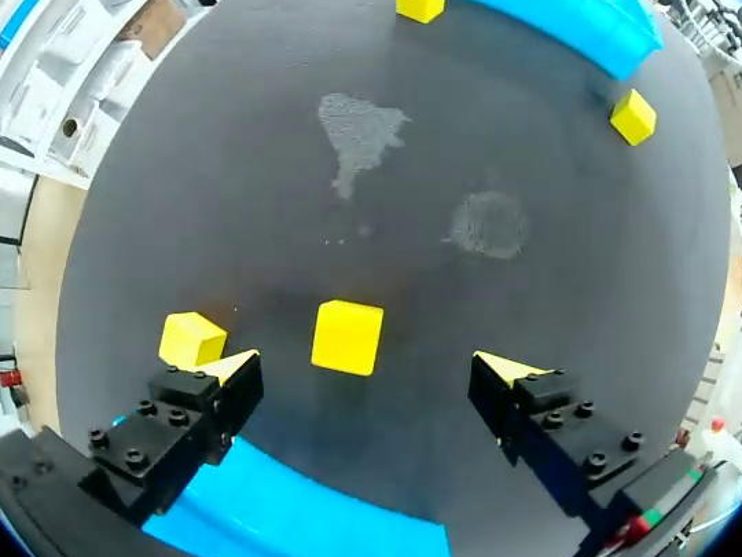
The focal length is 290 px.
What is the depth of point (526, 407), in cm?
6.1
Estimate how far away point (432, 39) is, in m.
0.176
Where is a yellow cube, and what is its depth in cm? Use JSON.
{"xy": [346, 326], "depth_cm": 13.1}
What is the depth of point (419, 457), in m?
0.145
